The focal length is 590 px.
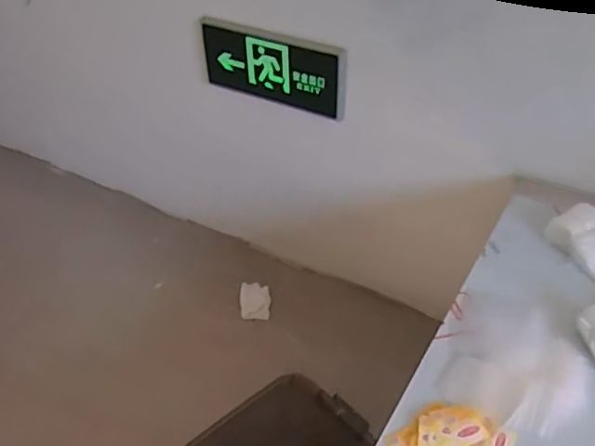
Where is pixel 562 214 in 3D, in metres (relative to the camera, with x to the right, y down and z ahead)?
(0.423, -0.014, 0.939)

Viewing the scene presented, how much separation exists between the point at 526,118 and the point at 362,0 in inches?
18.28

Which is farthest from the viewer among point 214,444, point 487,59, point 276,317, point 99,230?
point 99,230

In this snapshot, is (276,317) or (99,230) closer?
(276,317)

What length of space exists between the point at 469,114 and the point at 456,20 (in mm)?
206

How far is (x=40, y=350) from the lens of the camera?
1583 millimetres

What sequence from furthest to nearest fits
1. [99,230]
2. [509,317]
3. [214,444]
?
[99,230] → [214,444] → [509,317]

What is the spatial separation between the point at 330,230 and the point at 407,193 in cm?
27.0

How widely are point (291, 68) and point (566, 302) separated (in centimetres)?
72.5

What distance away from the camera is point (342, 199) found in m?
1.562

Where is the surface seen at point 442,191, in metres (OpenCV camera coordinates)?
(0.328, -0.070, 1.330)

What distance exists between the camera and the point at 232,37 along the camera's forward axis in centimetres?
128.7

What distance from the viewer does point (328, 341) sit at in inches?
54.14

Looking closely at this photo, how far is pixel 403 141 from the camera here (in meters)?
1.412

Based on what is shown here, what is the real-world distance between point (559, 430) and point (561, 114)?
78.4cm

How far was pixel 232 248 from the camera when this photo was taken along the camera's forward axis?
1.656m

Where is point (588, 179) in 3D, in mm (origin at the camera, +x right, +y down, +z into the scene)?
(609, -91, 1236)

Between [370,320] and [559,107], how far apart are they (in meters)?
0.626

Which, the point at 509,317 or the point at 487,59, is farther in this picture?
the point at 487,59

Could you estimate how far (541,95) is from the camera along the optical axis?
126.2 cm

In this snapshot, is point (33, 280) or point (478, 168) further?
point (33, 280)

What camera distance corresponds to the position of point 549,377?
725mm

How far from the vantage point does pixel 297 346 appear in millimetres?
1383
